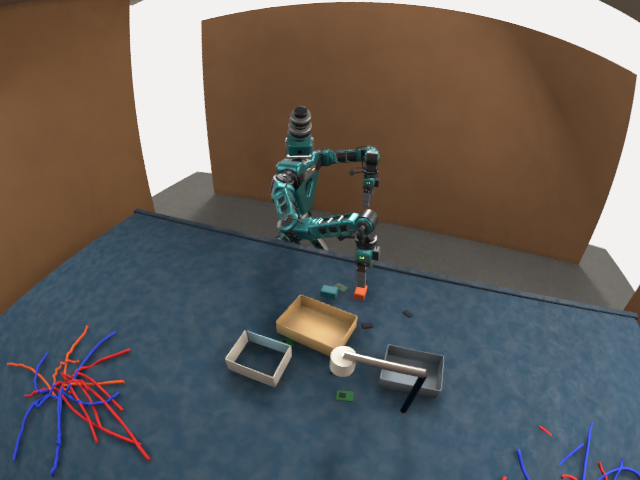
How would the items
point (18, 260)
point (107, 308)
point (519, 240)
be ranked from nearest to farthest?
point (107, 308)
point (18, 260)
point (519, 240)

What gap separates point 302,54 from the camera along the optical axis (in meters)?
2.478

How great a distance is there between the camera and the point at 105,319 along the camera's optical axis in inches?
35.31

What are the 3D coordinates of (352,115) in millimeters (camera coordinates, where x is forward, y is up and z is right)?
(2662, 1205, 315)

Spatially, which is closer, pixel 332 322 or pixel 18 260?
pixel 332 322

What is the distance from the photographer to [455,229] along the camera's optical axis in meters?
2.891

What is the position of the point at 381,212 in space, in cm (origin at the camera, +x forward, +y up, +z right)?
(309.4, 29.4, 65.9)

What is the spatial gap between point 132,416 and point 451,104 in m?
2.963

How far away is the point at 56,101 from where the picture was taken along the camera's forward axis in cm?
132.8

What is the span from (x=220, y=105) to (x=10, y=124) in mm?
2329

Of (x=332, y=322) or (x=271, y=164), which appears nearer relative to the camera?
(x=332, y=322)

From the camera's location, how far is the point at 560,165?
2.132m

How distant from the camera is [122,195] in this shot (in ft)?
7.199

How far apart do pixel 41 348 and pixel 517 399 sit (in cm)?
168.5

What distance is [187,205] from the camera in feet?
11.247

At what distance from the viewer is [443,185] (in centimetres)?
270.8

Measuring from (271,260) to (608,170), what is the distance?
10.861 ft

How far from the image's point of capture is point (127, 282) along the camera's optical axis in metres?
1.086

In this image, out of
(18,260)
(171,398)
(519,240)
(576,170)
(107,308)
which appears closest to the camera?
(171,398)

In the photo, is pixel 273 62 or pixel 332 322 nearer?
pixel 332 322

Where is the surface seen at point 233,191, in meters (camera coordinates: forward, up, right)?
(3.611, 0.619, -1.104)

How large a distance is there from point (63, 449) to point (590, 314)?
2.060 metres

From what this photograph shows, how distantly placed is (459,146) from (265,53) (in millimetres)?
2144
